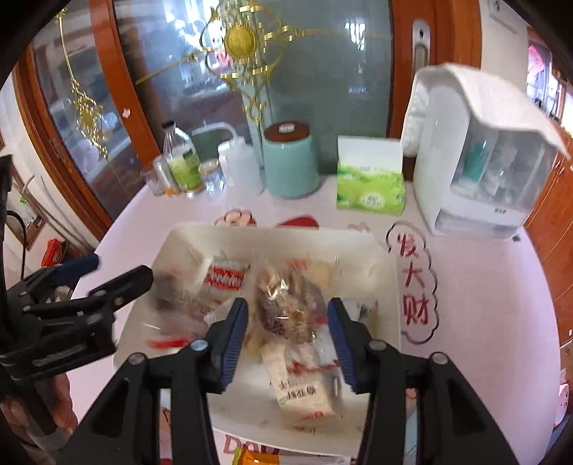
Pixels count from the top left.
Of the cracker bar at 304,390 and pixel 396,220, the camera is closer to the cracker bar at 304,390.
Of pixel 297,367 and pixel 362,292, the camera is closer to pixel 297,367.
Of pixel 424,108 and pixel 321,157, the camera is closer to pixel 424,108.
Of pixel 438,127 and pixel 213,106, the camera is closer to pixel 438,127.
